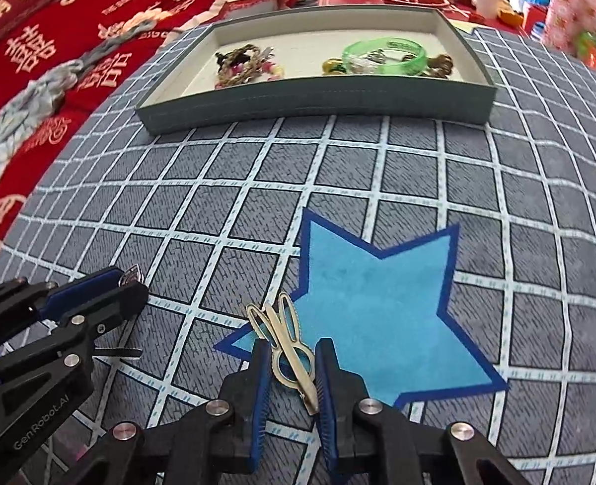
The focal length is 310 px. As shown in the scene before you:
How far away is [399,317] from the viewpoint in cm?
13.1

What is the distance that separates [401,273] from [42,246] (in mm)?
302

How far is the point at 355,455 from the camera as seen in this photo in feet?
0.20

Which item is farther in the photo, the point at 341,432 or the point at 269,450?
the point at 269,450

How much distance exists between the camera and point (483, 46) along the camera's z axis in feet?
0.89

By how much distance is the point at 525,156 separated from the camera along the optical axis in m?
0.17

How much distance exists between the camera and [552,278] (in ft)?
0.40

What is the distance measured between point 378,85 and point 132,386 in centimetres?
23.8

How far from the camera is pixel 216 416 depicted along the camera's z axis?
71 mm

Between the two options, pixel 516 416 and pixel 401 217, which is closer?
pixel 516 416

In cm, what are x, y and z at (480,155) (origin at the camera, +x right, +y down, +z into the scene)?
(12.2, -6.1, 17.3)

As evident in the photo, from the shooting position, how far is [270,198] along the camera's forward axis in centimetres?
18.1

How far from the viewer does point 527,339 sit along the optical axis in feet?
0.37

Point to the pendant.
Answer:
(133, 274)

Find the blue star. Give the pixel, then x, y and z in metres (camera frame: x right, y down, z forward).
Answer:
(379, 301), at (0.038, 0.027, 0.137)

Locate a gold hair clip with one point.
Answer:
[284,336]

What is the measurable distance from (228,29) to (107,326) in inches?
15.22

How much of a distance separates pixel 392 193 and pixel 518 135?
5.08 inches

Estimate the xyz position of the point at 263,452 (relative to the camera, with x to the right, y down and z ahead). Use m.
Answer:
(-0.015, 0.089, 0.108)

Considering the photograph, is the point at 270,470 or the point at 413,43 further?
the point at 413,43
